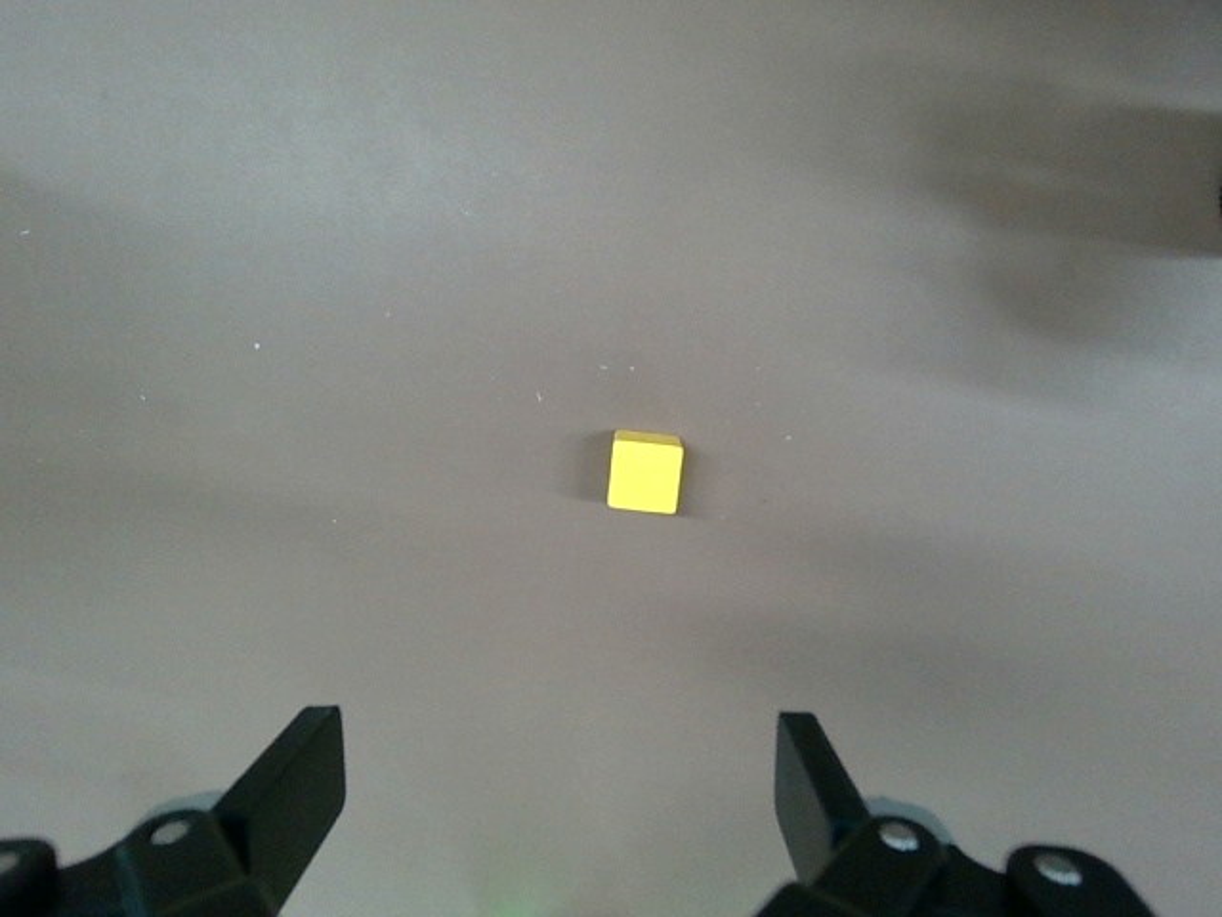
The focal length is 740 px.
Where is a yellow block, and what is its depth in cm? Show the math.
Pixel: (646, 459)
Opposite edges: (641, 511), (649, 433)
Span in pixels = √((649 - 641)² + (511 - 433)²) = 78 px
Actual span ≈ 5.7 cm
Depth = focal length × actual span / span in pixels = 740 × 5.7 / 78 = 54.1 cm
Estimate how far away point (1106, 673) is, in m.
0.599
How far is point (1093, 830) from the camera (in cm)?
62.8
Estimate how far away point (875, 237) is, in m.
0.535
